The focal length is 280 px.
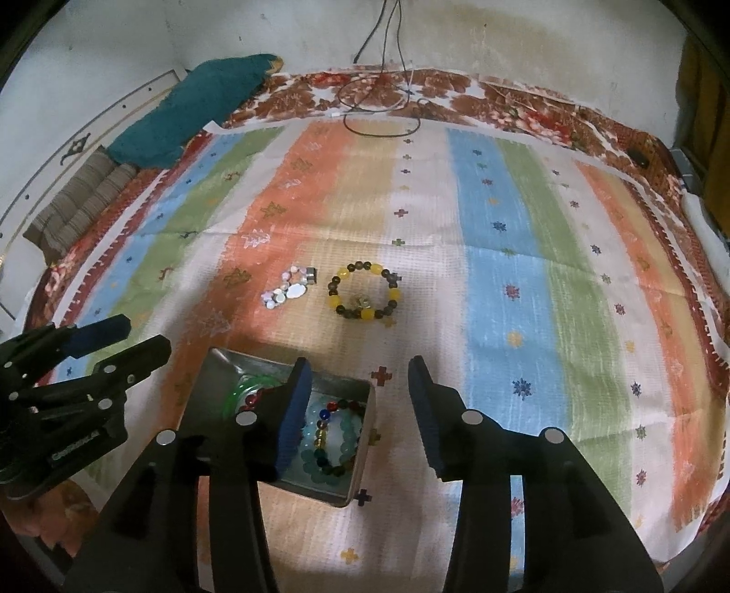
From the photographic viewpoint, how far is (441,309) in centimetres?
29.1

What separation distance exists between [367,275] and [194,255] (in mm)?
258

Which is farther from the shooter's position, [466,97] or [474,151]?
[466,97]

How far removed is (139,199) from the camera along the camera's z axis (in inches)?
19.14

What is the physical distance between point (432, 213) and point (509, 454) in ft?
1.170

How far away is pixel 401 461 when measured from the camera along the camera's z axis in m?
0.208

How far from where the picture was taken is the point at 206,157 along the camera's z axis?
546 millimetres

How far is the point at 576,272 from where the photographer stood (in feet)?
1.018

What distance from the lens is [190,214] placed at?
417 mm

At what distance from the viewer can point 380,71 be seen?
0.703m

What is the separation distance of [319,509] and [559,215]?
52.2 cm

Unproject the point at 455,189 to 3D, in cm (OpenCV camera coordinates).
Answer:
(14.5, -17.2, 40.6)

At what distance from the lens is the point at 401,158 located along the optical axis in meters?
0.464

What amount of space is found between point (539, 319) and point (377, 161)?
0.369m

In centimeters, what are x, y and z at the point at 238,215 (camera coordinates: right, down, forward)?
(-19.8, -13.1, 39.6)

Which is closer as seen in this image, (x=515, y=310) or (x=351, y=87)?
(x=515, y=310)

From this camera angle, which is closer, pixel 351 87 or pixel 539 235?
pixel 539 235

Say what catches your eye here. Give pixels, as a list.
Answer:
- yellow-and-brown bead bracelet [365, 290]
- multicoloured bead bracelet [331, 426]
- small pearly bracelet [289, 287]
- metal tin [360, 470]
- green bangle [241, 390]
